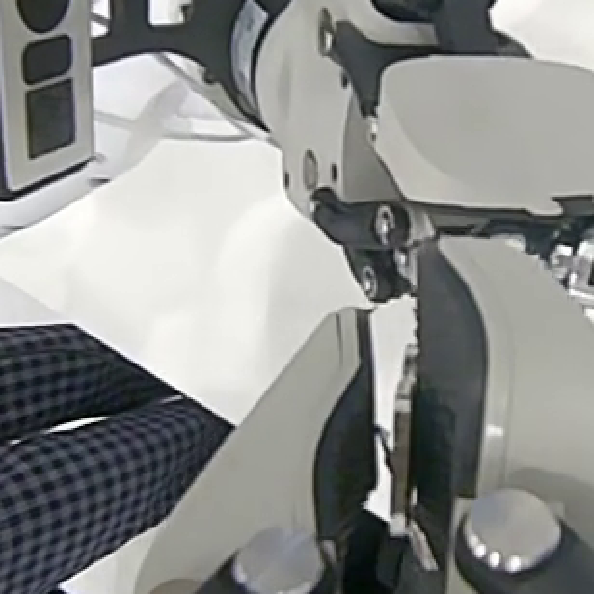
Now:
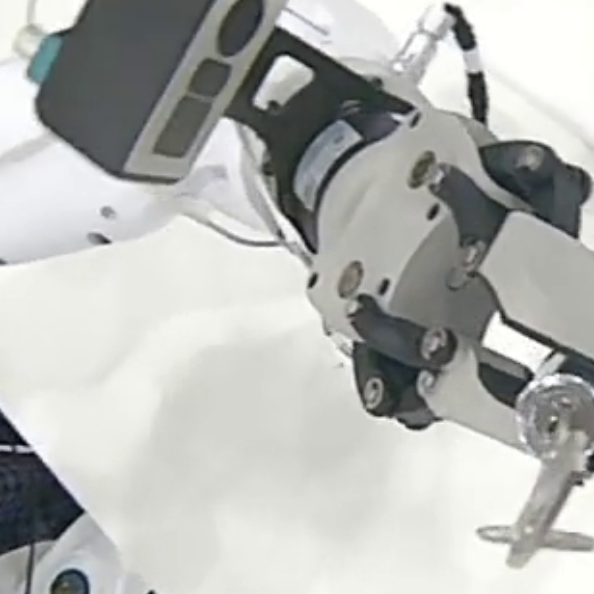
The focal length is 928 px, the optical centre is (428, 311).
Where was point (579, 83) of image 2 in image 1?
out of view
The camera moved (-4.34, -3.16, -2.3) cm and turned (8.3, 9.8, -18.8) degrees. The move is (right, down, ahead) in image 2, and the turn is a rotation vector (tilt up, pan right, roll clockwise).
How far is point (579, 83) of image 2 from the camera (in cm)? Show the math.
Same point in image 1: out of view, so can't triangulate
Depth: about 52.9 cm
